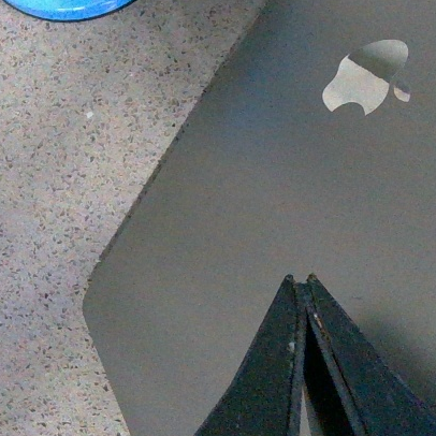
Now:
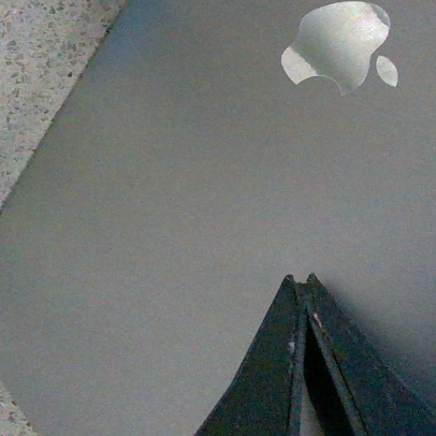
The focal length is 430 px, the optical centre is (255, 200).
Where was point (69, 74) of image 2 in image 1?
[173, 125]
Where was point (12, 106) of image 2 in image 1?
[127, 149]
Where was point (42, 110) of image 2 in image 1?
[151, 153]
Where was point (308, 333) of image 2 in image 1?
on the gripper
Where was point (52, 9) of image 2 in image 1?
[160, 73]
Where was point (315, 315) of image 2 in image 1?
on the gripper
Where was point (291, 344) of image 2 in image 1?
on the gripper
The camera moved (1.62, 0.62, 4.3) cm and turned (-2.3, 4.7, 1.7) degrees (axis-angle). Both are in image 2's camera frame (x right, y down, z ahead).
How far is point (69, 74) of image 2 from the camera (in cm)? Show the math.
Match in image 1: (173, 125)
Lens distortion: small
Corrected for the turn = (173, 125) rotated by (2.3, -4.7, -1.7) degrees = (132, 108)
Disparity in x = 132 - 69 = 63 px
Pixels from centre = 132 - 255 = -123 px
Depth = (focal length × move right - pixels from centre × move ahead) / disparity = (430 × 1.62 - (-123) × 4.3) / 63 = (696.6 - (-528.9)) / 63 = 1225.5 / 63 = 19.5 cm
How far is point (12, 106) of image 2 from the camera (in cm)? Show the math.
Match in image 1: (127, 149)
Lens distortion: small
Corrected for the turn = (127, 149) rotated by (2.3, -4.7, -1.7) degrees = (85, 134)
Disparity in x = 85 - 12 = 73 px
Pixels from centre = 85 - 255 = -170 px
Depth = (focal length × move right - pixels from centre × move ahead) / disparity = (430 × 1.62 - (-170) × 4.3) / 73 = (696.6 - (-731)) / 73 = 1427.6 / 73 = 19.6 cm
